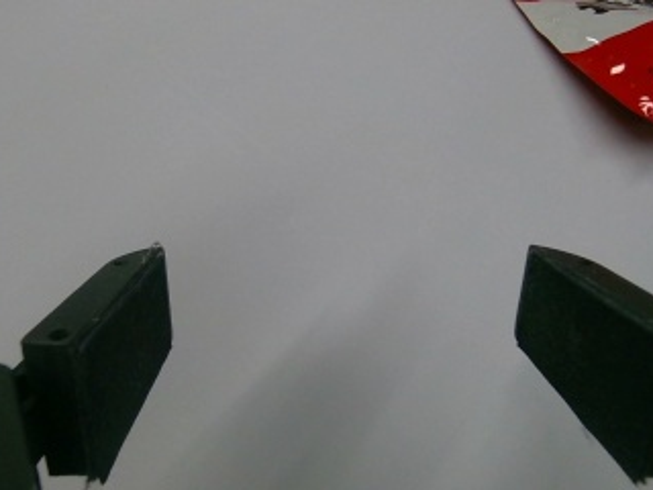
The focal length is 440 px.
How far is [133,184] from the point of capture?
0.632 ft

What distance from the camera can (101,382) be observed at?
0.221ft

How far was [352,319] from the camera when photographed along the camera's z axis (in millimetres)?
152

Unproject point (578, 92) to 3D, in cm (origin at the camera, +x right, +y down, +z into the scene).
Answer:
(11.4, -6.9, 20.9)

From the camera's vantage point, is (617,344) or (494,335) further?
(494,335)

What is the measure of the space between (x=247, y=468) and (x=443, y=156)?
14.1 centimetres

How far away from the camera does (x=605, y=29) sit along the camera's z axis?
0.720 ft

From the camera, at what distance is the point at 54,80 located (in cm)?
23.9

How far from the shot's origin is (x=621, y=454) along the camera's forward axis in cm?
7.4

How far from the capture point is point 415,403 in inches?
5.36

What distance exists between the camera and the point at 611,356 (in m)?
0.076

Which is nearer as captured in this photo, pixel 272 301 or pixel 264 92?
pixel 272 301

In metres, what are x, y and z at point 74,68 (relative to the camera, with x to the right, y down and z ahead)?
(-0.146, -0.102, 0.245)

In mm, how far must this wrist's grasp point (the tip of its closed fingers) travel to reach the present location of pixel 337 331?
42

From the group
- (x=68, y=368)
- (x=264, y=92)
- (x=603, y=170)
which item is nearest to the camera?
(x=68, y=368)

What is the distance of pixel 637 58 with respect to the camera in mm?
199

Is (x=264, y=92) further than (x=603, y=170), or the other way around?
(x=264, y=92)

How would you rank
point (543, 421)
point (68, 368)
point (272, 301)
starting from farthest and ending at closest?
point (272, 301)
point (543, 421)
point (68, 368)

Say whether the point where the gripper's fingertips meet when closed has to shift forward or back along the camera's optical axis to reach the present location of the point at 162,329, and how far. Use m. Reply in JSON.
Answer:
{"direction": "back", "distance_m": 0.020}

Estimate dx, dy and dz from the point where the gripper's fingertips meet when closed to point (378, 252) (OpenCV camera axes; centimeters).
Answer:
(1.7, -0.5, 5.3)

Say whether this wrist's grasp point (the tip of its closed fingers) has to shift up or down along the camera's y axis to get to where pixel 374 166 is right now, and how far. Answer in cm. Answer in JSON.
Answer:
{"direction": "up", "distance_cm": 4.1}

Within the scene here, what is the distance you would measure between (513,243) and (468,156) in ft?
0.150

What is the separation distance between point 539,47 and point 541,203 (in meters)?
0.102

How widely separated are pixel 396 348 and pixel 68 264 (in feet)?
0.430

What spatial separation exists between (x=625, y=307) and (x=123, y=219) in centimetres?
17.3

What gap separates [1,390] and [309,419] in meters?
0.092

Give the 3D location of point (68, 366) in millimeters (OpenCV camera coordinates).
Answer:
(-37, 17, 61)
